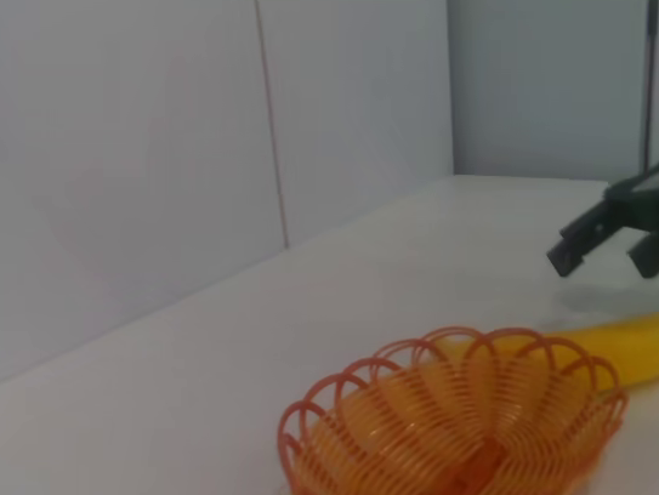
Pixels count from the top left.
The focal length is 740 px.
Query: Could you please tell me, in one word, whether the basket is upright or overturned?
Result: Upright
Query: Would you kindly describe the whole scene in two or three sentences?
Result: An orange woven basket with a looped rim sits on a pale surface, with a smooth yellow object behind it. Dark gripper tips reach in from the right edge. Plain whitish-grey panels stand along the left and at the back.
Query: Which one is farther, camera-wise: the point at (583, 307) or the point at (629, 30)?
Result: The point at (629, 30).
Query: Is it the point at (652, 246) or the point at (563, 175) that's closer to the camera?
Result: The point at (652, 246).
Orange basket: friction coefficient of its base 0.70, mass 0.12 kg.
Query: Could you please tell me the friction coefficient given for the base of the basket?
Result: It is 0.70.
Query: Give me the difference in range between the point located at (652, 340) and the basket located at (458, 448), the first being farther.
Result: 0.066 m.
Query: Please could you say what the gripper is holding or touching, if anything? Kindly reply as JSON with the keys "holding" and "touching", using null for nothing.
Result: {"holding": null, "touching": null}
